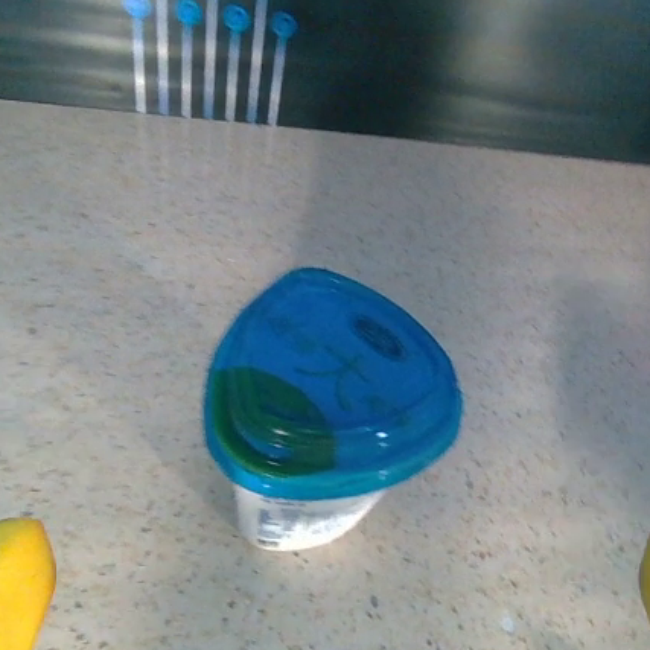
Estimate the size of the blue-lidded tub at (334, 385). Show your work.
True span ≈ 8.5 cm
Edges: (241, 314), (384, 494)
Apparent span = √((384 - 241)² + (494 - 314)²) = 230 px
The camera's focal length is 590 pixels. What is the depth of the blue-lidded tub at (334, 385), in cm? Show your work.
Depth = focal length · true span / apparent span = 590 · 8.5 / 230 = 21.8 cm
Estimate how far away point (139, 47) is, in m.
0.46
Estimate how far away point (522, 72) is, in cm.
52.1
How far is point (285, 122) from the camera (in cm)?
52.5
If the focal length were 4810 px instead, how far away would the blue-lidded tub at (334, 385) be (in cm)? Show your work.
Depth = focal length · true span / apparent span = 4810 · 8.5 / 230 = 177.8 cm
